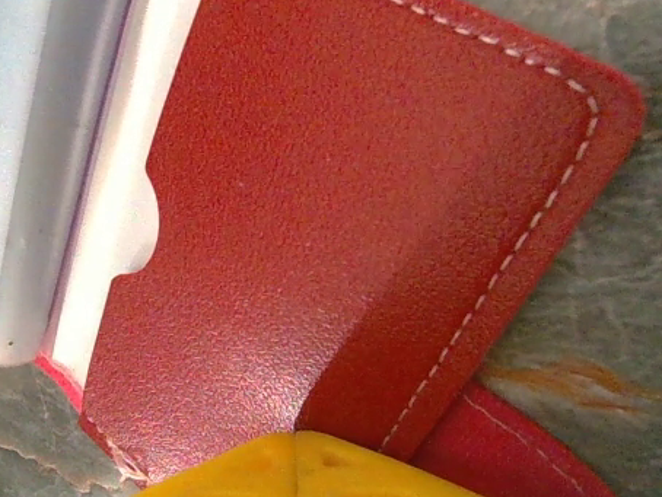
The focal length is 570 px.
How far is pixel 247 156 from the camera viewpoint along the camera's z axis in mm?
84

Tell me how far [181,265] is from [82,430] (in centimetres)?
6.0

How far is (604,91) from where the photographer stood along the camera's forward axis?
63mm

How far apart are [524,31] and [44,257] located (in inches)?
3.57

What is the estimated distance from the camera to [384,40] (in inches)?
2.84

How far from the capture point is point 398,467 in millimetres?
77

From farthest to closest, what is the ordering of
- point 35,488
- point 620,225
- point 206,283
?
point 35,488, point 206,283, point 620,225

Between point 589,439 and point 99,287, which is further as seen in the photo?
point 99,287

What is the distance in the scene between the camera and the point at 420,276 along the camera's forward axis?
0.076 metres

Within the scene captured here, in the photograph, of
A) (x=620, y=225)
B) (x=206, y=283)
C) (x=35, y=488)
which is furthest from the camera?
(x=35, y=488)

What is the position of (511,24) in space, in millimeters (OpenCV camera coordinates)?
(21, -26, 66)

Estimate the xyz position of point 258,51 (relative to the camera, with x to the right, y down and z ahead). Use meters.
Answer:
(-0.010, -0.028, 0.080)

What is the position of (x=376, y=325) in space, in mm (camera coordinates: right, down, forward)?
(6, 11, 80)

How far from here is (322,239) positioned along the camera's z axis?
0.266ft

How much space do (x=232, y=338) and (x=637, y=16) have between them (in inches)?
2.73

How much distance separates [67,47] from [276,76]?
3.7cm

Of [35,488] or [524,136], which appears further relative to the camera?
[35,488]

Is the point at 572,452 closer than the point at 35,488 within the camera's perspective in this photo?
Yes

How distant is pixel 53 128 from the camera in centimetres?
9.5

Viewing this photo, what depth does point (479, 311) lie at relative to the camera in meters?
0.073

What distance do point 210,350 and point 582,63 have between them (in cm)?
6.8

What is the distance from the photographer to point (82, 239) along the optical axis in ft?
0.346

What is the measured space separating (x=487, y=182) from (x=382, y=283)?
19mm
